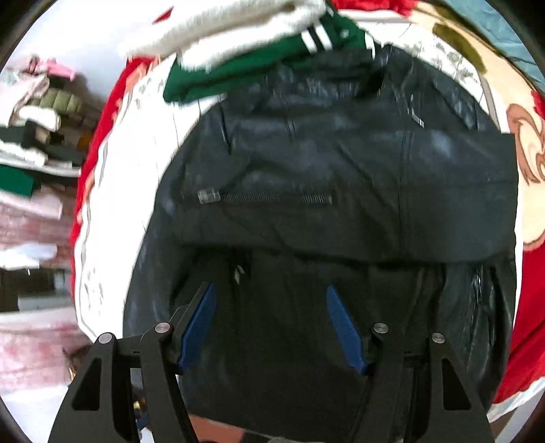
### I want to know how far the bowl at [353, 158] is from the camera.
I can't tell, because I don't see any bowl.

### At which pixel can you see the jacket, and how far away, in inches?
[334, 190], 8.6 inches

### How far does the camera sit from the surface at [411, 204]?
About 7.2 inches

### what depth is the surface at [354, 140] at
About 8.4 inches

